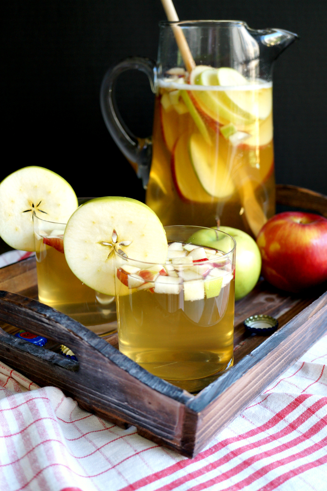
farther item, the green apple slice garnish at x=111, y=236 vs the glass pitcher:
glass pitcher
distance from camera to the colorful bottle cap at x=261, y=324 (cm):
64.3
the drinking glass at x=179, y=310 to the whole green apple at x=242, y=255 dist (cm):
16.5
distance camera to the drinking glass at x=179, y=310 (cm):
52.6
